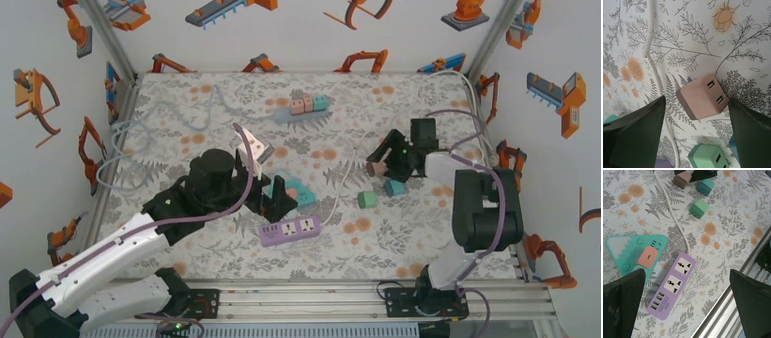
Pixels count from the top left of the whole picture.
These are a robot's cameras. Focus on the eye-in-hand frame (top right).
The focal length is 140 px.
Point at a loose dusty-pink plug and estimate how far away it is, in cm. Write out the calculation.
Location: (701, 95)
Edge pixels: (692, 81), (712, 115)
Apparent span = sqrt((712 - 692)^2 + (115 - 81)^2) = 39 px
Physical span: about 4.0 cm
Distance = focal length * physical span / apparent span = 140 * 4.0 / 39 = 14.4 cm
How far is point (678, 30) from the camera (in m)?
0.154
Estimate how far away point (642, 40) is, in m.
0.195
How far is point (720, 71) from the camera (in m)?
0.144
